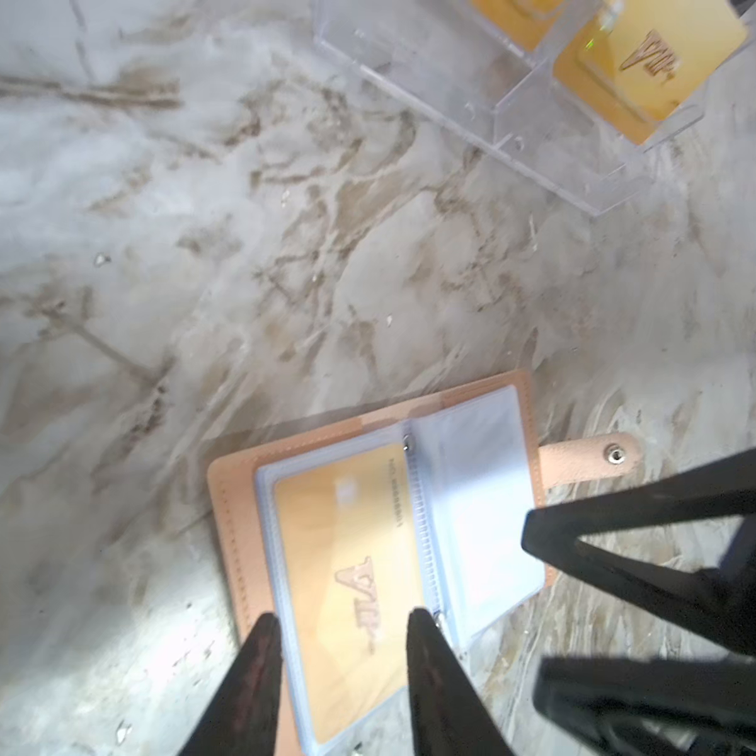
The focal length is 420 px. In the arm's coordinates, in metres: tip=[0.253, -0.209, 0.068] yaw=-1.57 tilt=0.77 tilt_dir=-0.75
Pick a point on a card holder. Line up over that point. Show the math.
Card holder: at (234, 503)
Going straight down, the gripper lands at: (259, 570)
Error right in the image ≈ -0.008 m
Error up in the image ≈ 0.020 m
Image right, in the arm's axes = (cos(yaw), sin(yaw)) = (cos(-1.57), sin(-1.57)) = (0.001, -1.000)
Image up, in the arm's axes = (-sin(yaw), cos(yaw)) = (1.000, 0.001)
Move = error right × image right + error up × image up = -0.008 × (0.001, -1.000) + 0.020 × (1.000, 0.001) = (0.020, 0.008) m
New position = tip + move = (0.253, -0.209) + (0.020, 0.008) = (0.273, -0.201) m
Distance to move = √(0.020² + 0.008²) = 0.022 m
Lined up already (within 0.02 m)? 0.022 ≥ 0.02, so no
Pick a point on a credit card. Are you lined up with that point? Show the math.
Credit card: at (336, 563)
Going straight down, the gripper lands at: (259, 570)
Error right in the image ≈ 0.028 m
Error up in the image ≈ -0.002 m
Image right, in the arm's axes = (cos(yaw), sin(yaw)) = (cos(-1.57), sin(-1.57)) = (0.001, -1.000)
Image up, in the arm's axes = (-sin(yaw), cos(yaw)) = (1.000, 0.001)
Move = error right × image right + error up × image up = 0.028 × (0.001, -1.000) + (-0.002) × (1.000, 0.001) = (-0.002, -0.028) m
New position = tip + move = (0.253, -0.209) + (-0.002, -0.028) = (0.251, -0.237) m
Distance to move = √((-0.002)² + (-0.028)²) = 0.028 m
Lined up (within 0.02 m)? 0.028 ≥ 0.02, so no
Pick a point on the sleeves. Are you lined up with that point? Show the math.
Sleeves: at (473, 510)
Going straight down, the gripper lands at: (259, 570)
Error right in the image ≈ 0.096 m
Error up in the image ≈ 0.008 m
Image right, in the arm's axes = (cos(yaw), sin(yaw)) = (cos(-1.57), sin(-1.57)) = (0.001, -1.000)
Image up, in the arm's axes = (-sin(yaw), cos(yaw)) = (1.000, 0.001)
Move = error right × image right + error up × image up = 0.096 × (0.001, -1.000) + 0.008 × (1.000, 0.001) = (0.008, -0.096) m
New position = tip + move = (0.253, -0.209) + (0.008, -0.096) = (0.261, -0.305) m
Distance to move = √(0.008² + (-0.096)²) = 0.096 m
Lined up (within 0.02 m)? 0.096 ≥ 0.02, so no
